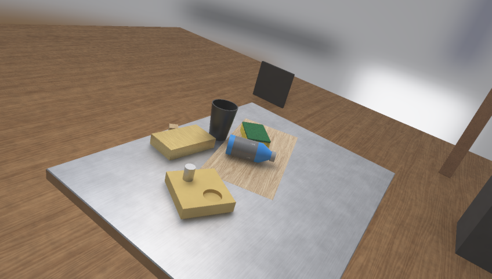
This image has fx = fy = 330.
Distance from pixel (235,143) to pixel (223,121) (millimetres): 90
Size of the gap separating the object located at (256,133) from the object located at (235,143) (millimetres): 30
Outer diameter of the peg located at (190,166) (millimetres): 24
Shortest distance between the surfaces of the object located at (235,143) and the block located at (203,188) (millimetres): 110
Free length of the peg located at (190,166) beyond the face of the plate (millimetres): 34
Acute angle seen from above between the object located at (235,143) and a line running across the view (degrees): 6
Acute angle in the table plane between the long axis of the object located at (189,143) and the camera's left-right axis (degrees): 47
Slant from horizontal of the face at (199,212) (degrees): 90
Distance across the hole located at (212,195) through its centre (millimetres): 43
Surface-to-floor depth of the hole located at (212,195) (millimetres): 10
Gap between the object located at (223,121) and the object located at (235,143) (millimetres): 36
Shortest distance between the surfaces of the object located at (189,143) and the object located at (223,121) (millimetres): 27
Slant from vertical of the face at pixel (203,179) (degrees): 90
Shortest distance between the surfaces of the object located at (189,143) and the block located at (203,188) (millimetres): 80
